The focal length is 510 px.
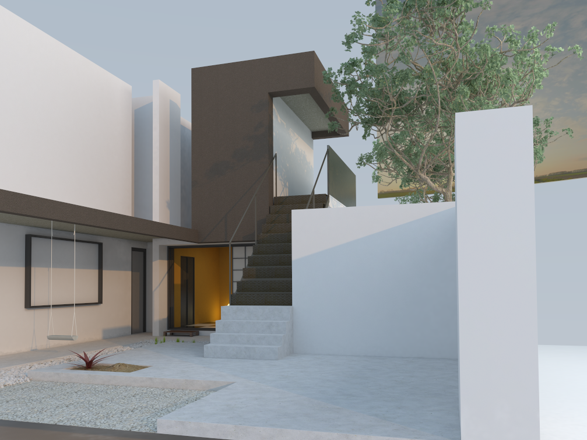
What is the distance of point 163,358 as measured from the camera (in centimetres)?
737

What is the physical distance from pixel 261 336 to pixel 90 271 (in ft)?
15.8

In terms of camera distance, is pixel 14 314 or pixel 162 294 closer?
pixel 14 314

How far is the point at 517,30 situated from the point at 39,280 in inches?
752

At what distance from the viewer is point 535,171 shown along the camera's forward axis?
63.5 ft

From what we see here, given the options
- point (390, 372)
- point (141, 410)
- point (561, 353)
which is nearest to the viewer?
point (141, 410)

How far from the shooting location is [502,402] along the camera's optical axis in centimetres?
330

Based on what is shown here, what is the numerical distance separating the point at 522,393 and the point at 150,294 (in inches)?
410

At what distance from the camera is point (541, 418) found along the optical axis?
6.72m

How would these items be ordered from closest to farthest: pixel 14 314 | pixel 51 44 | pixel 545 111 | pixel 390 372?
pixel 390 372
pixel 14 314
pixel 51 44
pixel 545 111

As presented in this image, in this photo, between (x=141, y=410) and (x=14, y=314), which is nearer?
(x=141, y=410)

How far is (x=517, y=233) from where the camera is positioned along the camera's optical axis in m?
3.40

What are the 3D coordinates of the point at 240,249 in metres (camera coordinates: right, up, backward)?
(-1.18, -0.67, -11.47)

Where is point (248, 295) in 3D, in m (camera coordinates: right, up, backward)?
(-0.75, -1.23, -8.38)

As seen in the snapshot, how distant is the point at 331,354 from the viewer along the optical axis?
7.68m

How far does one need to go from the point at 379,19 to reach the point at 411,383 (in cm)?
478

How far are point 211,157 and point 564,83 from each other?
14.5 metres

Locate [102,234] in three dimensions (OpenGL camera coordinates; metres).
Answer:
(-3.92, -0.30, -10.60)

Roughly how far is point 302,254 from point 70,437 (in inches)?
159

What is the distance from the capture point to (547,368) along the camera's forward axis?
1067 centimetres

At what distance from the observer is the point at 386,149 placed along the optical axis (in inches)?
431

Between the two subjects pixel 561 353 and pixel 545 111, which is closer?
pixel 561 353

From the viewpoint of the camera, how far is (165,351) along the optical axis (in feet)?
27.0
